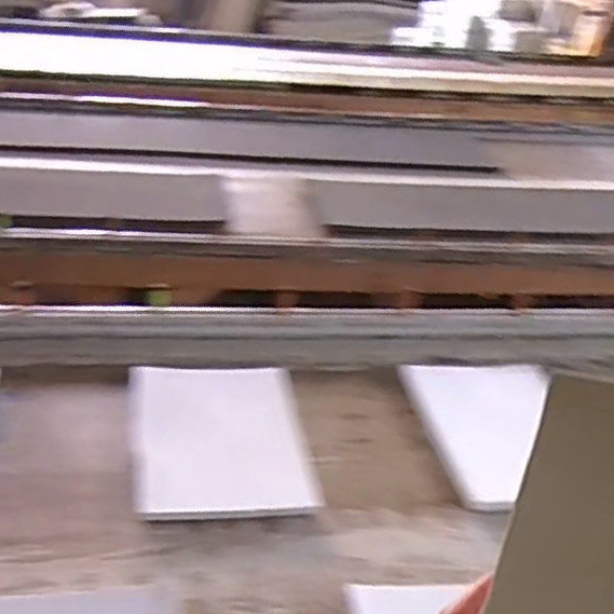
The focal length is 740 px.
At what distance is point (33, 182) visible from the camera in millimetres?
1753

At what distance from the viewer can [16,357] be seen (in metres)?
0.99

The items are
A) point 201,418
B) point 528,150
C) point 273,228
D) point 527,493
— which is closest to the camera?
point 527,493

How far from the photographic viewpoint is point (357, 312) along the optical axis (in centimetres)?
113.8

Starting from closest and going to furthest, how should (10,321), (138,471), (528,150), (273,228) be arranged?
(138,471) → (10,321) → (273,228) → (528,150)

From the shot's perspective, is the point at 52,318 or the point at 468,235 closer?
the point at 52,318

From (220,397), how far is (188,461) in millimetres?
122

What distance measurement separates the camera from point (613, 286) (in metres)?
1.60

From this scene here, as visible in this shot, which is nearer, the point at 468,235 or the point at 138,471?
the point at 138,471

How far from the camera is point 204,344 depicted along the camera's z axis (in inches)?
40.89

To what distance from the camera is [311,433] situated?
0.89 meters

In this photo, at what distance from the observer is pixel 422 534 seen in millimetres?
777

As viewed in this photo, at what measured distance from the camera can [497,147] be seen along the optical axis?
92.26 inches

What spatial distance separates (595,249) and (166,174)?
98.7 cm

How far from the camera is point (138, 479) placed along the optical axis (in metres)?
0.78

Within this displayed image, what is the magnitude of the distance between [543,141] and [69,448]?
6.458ft

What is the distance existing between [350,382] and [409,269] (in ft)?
1.67

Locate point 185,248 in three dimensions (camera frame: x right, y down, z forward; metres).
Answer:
(-0.238, -0.111, 1.430)

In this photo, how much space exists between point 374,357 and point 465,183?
3.165 feet

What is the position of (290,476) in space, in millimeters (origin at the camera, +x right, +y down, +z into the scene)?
(-19, 191, 815)

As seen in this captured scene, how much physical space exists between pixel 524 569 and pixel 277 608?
349 millimetres

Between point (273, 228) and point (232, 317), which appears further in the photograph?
point (273, 228)

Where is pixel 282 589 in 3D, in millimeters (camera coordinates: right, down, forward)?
(-24, 269, 682)
